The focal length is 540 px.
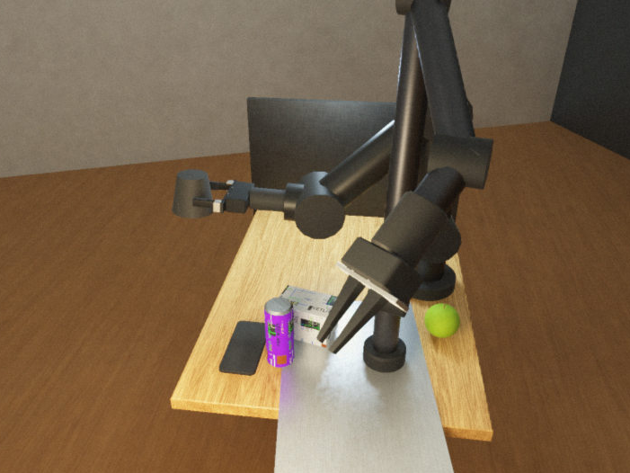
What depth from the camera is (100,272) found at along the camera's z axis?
8.608 feet

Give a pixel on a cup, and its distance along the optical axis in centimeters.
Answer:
[190,190], 111.5 centimeters

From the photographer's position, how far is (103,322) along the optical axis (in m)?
2.30

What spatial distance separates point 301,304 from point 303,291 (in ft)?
0.14

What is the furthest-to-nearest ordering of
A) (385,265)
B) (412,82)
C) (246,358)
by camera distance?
(246,358), (412,82), (385,265)

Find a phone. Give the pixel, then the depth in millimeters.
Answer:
(244, 349), 1076 millimeters

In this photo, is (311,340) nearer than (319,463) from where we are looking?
No

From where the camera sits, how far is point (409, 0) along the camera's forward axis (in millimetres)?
756

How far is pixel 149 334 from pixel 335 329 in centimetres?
133.8

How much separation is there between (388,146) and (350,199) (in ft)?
0.43

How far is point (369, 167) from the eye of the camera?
107.2 cm

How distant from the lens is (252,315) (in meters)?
1.18

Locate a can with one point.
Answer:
(279, 332)

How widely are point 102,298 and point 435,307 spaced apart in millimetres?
1804

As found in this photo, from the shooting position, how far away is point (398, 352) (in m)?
1.03

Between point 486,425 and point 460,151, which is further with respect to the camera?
point 486,425

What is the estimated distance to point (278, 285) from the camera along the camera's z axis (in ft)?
4.19

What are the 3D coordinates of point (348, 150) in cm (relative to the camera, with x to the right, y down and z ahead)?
(9.0, -23.2, 147.4)

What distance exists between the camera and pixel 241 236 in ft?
9.57

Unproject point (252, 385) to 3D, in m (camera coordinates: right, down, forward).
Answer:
(-0.116, 0.275, 1.005)
